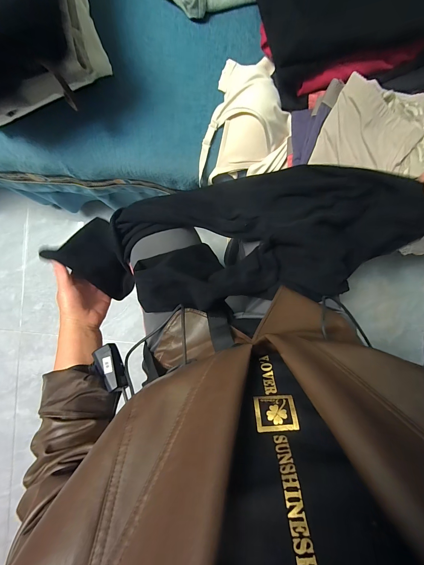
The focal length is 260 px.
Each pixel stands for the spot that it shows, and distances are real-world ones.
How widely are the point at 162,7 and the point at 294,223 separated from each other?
44.5cm

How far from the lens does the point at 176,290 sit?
41.0 centimetres

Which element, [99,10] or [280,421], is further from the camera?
[99,10]

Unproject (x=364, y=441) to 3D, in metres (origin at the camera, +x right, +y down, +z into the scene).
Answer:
(0.090, 0.095, 0.147)

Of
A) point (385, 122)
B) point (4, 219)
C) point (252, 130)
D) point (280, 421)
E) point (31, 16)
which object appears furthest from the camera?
point (4, 219)

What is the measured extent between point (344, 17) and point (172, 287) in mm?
470

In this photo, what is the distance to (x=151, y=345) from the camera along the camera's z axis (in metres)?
0.467

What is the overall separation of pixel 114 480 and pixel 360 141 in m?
0.525

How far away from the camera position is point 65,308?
1.381ft

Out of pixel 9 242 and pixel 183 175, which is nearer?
pixel 183 175

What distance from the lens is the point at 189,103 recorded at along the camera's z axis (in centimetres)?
48.1

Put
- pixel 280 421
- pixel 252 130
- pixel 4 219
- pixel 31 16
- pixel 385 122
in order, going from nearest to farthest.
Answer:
pixel 280 421 < pixel 31 16 < pixel 385 122 < pixel 252 130 < pixel 4 219

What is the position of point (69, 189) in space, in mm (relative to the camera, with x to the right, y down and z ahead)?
(-352, -229, 664)

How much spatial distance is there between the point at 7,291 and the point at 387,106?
43.59 inches

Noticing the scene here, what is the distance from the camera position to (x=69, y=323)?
41.6 centimetres

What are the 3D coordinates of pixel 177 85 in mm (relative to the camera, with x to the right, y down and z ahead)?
(-61, -348, 480)

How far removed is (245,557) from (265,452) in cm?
5.8

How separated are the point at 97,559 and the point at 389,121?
1.936 ft

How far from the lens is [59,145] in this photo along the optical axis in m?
0.518

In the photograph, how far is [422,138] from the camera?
1.330ft

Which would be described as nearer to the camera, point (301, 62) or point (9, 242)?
point (301, 62)

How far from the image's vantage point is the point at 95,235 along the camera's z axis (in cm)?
48.6

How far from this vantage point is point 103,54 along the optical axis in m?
0.448
